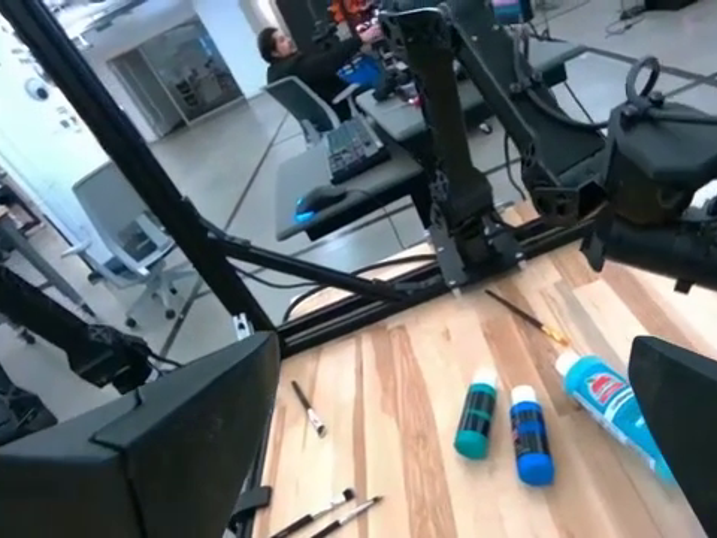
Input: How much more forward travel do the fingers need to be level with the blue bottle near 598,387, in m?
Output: 0.294 metres.
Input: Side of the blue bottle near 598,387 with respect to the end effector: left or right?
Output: Right.
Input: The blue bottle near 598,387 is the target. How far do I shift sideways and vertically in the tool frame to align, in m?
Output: Right: 0.165 metres and down: 0.208 metres.
